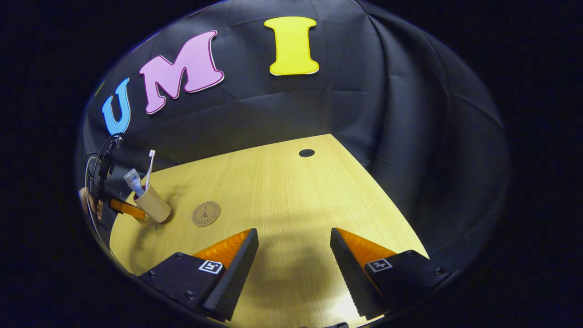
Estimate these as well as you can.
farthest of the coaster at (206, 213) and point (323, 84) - Point (323, 84).
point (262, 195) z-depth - 351mm.
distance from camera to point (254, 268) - 188mm.
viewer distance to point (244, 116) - 485mm.
